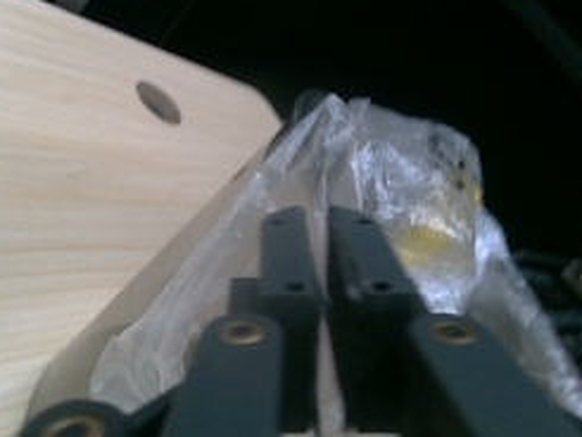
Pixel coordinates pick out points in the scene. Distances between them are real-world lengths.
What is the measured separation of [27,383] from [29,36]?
26.1 cm

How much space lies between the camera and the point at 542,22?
1076 millimetres

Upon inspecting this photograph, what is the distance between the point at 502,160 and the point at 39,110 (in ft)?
3.396

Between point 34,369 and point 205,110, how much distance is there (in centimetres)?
35.5

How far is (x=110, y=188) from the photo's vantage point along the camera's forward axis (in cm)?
32.4

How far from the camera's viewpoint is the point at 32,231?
0.254m

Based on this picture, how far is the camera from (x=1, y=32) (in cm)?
33.5

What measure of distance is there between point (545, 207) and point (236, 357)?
3.898ft

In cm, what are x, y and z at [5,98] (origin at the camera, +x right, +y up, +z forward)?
(-17.0, 7.2, 29.9)

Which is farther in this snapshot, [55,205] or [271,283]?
[55,205]

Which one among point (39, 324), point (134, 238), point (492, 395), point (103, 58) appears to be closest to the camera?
point (492, 395)

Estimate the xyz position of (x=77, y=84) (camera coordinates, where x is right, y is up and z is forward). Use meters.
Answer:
(-0.155, 0.097, 0.366)

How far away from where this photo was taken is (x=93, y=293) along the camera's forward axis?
0.859 feet

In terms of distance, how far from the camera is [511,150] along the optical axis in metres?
1.134

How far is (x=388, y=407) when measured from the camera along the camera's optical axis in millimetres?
79

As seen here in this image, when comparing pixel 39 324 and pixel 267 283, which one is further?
pixel 39 324

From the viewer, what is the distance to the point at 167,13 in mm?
1453

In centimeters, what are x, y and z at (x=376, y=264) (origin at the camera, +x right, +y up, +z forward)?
(1.4, -0.8, 8.8)

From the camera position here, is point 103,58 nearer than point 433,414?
No

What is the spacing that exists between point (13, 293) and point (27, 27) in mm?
228

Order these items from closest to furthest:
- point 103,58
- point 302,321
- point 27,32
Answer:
point 302,321 → point 27,32 → point 103,58

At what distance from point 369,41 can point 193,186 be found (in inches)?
38.63

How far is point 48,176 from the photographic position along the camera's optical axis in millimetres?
288
